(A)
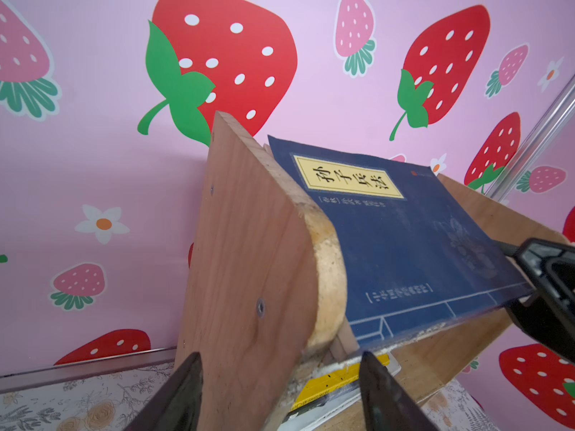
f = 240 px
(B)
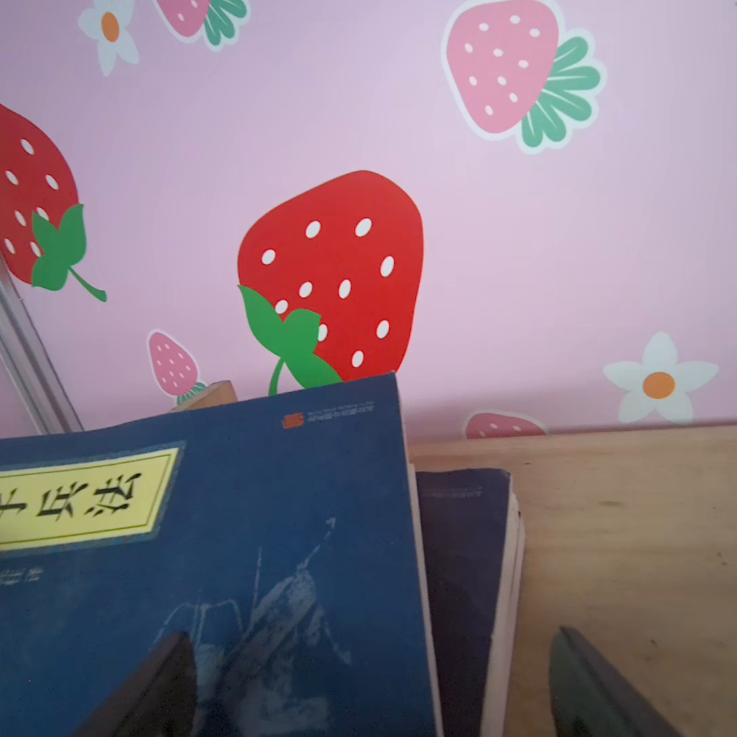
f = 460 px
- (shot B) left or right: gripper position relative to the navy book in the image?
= right
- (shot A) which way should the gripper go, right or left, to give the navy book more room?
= left
